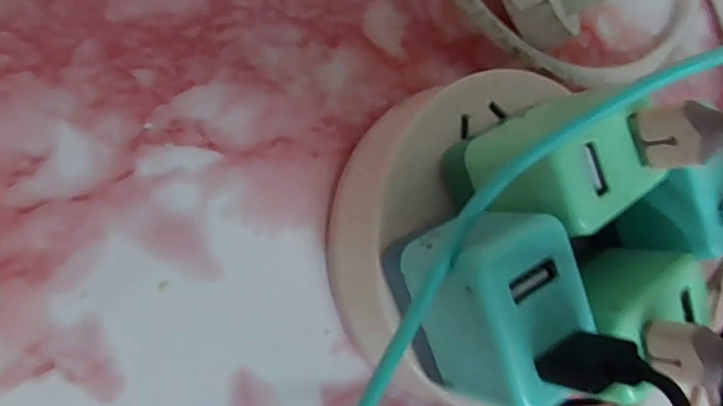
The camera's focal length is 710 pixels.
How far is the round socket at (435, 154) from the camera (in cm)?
19.9
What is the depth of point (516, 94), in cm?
19.3
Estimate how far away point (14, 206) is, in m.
0.175
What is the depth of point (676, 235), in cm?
16.2
